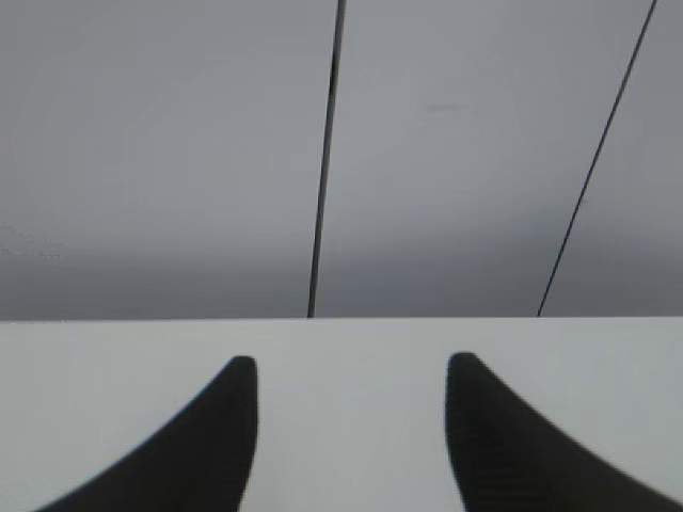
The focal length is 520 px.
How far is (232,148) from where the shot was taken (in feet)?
1.965

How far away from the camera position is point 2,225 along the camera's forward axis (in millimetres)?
601

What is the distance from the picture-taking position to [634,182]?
71.5 cm

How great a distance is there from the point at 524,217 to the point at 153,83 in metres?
0.490

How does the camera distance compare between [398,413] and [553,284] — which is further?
[553,284]

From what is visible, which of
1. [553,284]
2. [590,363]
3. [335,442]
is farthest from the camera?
[553,284]

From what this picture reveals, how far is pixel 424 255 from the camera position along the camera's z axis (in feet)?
2.341

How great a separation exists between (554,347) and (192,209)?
457 millimetres

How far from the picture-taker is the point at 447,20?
56.4 cm

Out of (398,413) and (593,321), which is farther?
(593,321)

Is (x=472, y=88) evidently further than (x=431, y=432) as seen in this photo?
Yes

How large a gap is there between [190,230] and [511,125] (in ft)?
1.344

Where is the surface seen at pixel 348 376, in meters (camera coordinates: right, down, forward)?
(0.007, 0.144, 0.551)

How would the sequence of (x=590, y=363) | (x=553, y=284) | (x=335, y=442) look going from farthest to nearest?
(x=553, y=284), (x=590, y=363), (x=335, y=442)

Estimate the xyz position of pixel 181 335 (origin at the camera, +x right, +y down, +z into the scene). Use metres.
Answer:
(-0.176, 0.107, 0.580)

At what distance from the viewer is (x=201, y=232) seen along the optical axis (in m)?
0.641

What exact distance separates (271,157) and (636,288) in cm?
59.7

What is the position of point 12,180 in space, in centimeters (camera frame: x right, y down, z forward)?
(-36.2, -6.3, 58.2)

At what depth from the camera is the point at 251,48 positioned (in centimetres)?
54.7

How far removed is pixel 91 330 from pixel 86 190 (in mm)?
157

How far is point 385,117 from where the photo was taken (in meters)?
0.609

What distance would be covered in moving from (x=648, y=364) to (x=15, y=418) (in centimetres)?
66.6

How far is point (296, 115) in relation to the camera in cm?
59.0
